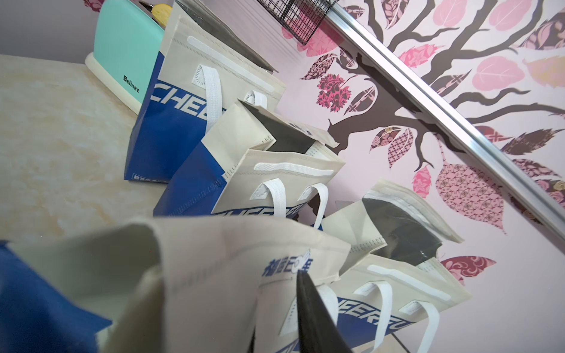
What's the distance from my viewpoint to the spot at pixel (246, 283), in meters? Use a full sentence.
Along the camera's viewing axis, the spot at pixel (246, 283) is 0.081 meters out.

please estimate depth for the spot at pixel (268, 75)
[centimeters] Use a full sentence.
Along the camera's viewing axis, the spot at pixel (268, 75) is 33.1 centimeters out.

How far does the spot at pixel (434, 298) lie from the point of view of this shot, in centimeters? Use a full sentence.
From the viewpoint of this photo, the spot at pixel (434, 298) is 28.4 centimeters away.

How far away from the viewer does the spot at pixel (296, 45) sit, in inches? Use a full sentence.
The estimated depth of the spot at pixel (296, 45) from the camera is 20.0 inches.

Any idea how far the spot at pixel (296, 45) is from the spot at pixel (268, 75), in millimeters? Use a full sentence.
The direct distance between the spot at pixel (296, 45) and the spot at pixel (268, 75) works out to 244 millimeters.

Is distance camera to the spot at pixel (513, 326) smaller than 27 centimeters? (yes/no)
No.

